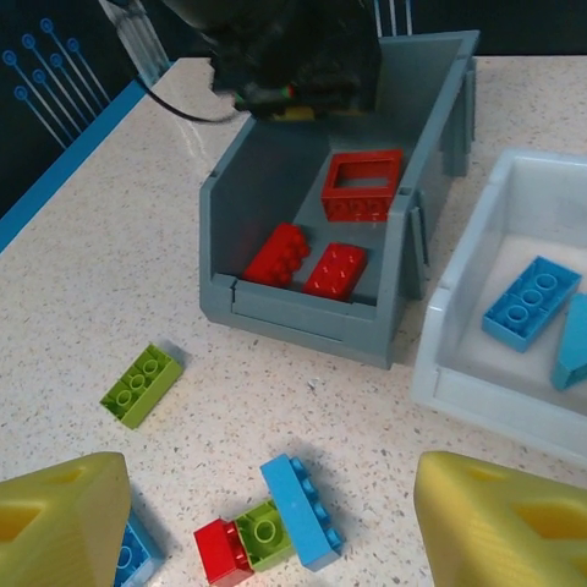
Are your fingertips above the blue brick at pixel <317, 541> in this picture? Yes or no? yes
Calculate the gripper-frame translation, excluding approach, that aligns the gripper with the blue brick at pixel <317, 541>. right: 1.1 in and down: 6.7 in
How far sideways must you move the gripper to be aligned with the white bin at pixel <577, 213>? right: 8.5 in
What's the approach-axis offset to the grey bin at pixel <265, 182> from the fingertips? 13.3 in
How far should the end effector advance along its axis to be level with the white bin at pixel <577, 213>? 10.0 in
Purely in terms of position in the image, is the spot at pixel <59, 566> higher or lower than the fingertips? lower
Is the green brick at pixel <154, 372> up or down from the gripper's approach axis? down
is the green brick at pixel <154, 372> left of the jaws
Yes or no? yes
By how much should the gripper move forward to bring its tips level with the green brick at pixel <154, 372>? 10.0 in
